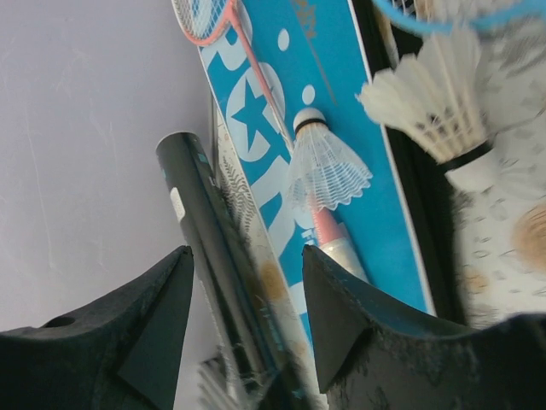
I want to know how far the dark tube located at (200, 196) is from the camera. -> Its depth is about 0.460 m.
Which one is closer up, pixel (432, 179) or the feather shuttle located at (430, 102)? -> That would be the feather shuttle located at (430, 102).
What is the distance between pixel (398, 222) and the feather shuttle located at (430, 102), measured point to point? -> Looks like 0.090 m.
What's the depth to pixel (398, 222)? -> The depth is 0.257 m.
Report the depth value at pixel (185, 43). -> 0.541 m, roughly.
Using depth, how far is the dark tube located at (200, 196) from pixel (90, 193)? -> About 0.169 m, straight-line.
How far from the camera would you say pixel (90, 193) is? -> Roughly 0.499 m.
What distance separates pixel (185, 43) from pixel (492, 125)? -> Roughly 0.458 m in a straight line.
